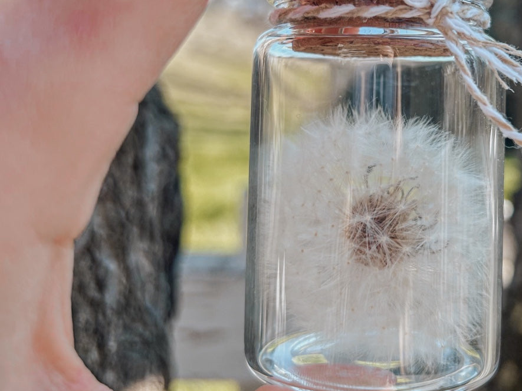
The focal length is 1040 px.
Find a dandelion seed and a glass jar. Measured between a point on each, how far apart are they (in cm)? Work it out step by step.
Dandelion seed: at (380, 236), depth ≈ 16.9 cm
Glass jar: at (372, 204), depth ≈ 16.9 cm
Difference across the image ≈ 0.5 cm
Depth difference = 16.9 − 16.9 = 0.0 cm
Straight-line distance = √(difference across the image² + depth difference²) = √(0.5² + 0.0²) = 0.5 cm
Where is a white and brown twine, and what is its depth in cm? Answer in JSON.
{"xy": [421, 8], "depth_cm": 15.8}
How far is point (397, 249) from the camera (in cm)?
17.0
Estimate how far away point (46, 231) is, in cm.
14.3
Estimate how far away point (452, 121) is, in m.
0.187
